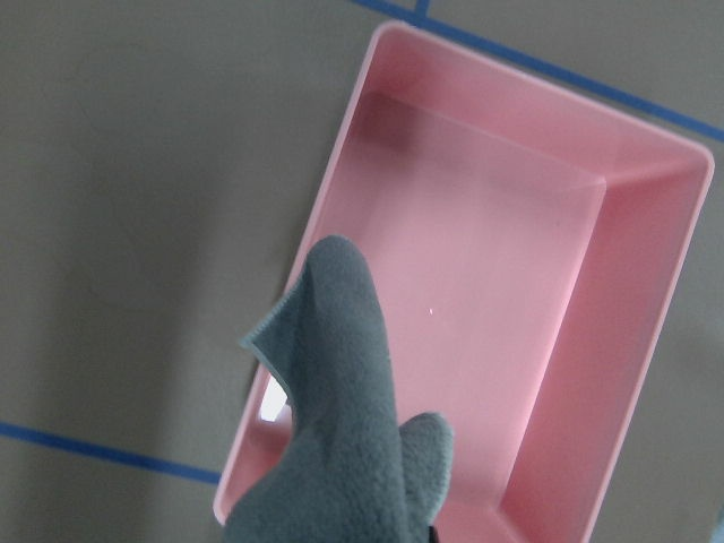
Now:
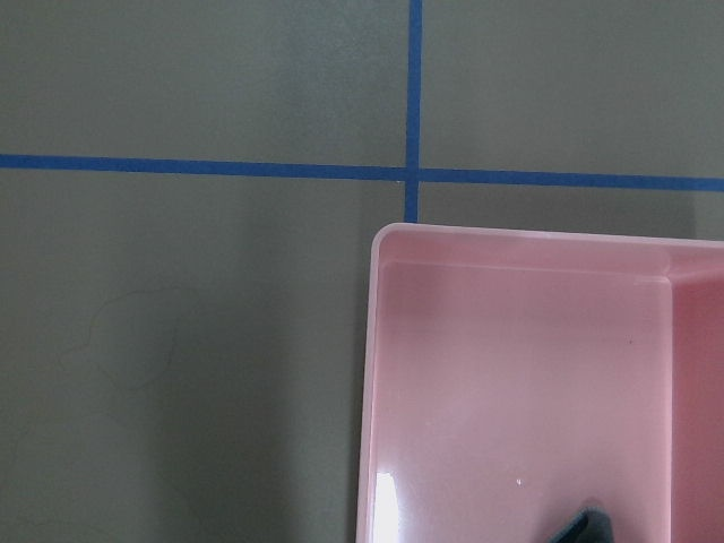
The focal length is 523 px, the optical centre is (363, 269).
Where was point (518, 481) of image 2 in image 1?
[431, 310]
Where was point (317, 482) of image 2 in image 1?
[257, 265]
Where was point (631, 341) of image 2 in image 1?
[558, 224]
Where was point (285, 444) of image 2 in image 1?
[238, 224]
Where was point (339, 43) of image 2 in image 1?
out of view
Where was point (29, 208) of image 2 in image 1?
out of view
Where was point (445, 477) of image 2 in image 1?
hidden
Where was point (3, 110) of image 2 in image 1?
out of view
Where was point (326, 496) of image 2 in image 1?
[262, 278]
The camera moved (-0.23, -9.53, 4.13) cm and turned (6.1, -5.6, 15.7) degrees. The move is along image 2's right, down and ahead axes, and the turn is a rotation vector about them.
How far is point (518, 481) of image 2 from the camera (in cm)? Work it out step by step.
In image 1: (431, 310)
Lens distortion: small
Without the rotation = (431, 310) rotated by (-6.1, 5.6, -15.7) degrees = (501, 340)
Shift in y = 340 - 481 = -141 px
Pixels from centre = 340 - 269 = 71 px
Depth = (focal length × move down - pixels from centre × move ahead) / shift = (523 × (-9.53) - 71 × 4.13) / (-141) = (-4984.19 - 293.23) / (-141) = -5277.42 / (-141) = 37.4 cm
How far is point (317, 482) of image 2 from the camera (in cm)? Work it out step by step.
In image 1: (257, 265)
Lens distortion: small
Without the rotation = (257, 265) rotated by (-6.1, 5.6, -15.7) degrees = (319, 342)
Shift in y = 342 - 482 = -140 px
Pixels from centre = 342 - 269 = 73 px
Depth = (focal length × move down - pixels from centre × move ahead) / shift = (523 × (-9.53) - 73 × 4.13) / (-140) = (-4984.19 - 301.49) / (-140) = -5285.68 / (-140) = 37.8 cm
